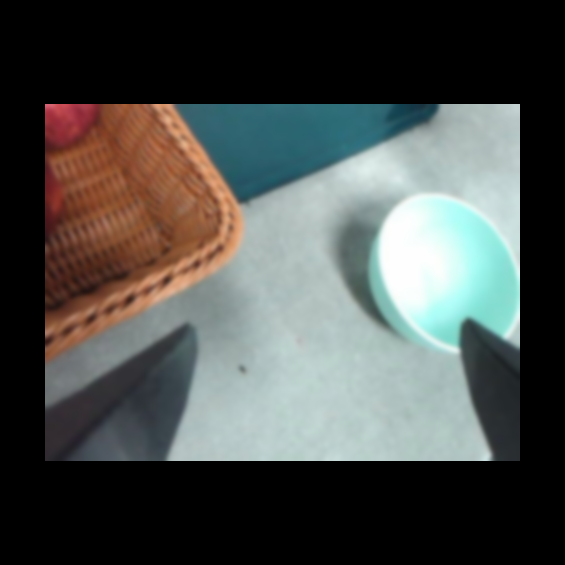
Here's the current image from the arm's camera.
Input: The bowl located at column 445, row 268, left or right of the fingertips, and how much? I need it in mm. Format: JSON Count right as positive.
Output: {"right_mm": 100}
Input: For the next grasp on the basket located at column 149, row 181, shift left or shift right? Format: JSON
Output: {"estimate": "left"}
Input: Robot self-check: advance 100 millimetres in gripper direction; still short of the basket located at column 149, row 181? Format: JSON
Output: {"estimate": true}
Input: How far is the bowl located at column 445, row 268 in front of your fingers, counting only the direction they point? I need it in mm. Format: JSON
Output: {"estimate_mm": 261}
